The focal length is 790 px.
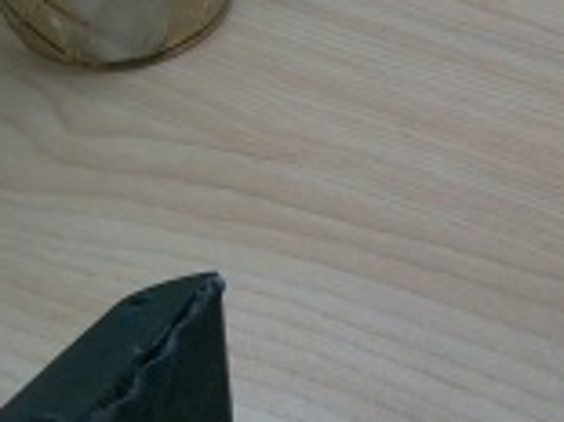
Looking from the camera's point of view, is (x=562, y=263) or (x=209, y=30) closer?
(x=562, y=263)

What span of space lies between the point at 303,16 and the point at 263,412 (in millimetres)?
142

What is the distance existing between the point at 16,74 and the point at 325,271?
127 mm

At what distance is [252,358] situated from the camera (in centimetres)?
18.4

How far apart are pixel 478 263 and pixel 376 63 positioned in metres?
0.08

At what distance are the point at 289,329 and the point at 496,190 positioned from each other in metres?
0.07

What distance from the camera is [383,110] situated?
23.1 centimetres

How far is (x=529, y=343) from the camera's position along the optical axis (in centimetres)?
17.2

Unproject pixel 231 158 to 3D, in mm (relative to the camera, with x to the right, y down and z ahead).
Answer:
(-13, -14, 228)

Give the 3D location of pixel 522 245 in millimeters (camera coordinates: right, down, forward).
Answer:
(60, 8, 191)

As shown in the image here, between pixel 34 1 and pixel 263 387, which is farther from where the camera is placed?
pixel 34 1

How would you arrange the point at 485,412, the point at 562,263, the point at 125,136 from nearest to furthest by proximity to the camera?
the point at 485,412 < the point at 562,263 < the point at 125,136

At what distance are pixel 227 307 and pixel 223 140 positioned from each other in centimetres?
5.8

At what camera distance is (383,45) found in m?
0.25

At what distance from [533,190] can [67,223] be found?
0.12m

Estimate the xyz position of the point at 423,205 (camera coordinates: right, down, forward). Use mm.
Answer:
(37, -2, 205)

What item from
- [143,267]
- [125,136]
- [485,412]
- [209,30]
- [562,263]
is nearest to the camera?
[485,412]

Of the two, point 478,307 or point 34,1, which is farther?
point 34,1

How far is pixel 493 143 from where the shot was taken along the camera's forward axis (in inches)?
8.50

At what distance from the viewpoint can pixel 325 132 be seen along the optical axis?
9.01 inches

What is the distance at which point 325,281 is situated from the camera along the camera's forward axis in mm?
195

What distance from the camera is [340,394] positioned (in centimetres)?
17.3

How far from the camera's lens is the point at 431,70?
24.0 centimetres
